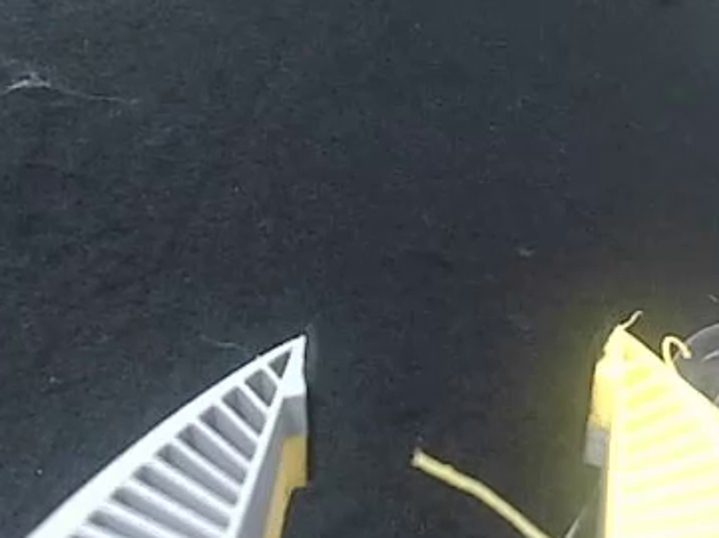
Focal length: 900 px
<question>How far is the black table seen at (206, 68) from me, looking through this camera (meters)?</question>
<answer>0.344 m</answer>
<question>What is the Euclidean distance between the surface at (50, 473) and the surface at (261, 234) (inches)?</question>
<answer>3.9 in</answer>
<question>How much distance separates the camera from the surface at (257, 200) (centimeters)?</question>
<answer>30.3 cm</answer>
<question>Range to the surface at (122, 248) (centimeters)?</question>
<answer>27.9 cm</answer>
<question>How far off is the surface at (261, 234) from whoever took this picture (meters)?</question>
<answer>0.293 m</answer>
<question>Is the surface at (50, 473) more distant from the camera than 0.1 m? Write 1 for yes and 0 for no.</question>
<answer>1</answer>
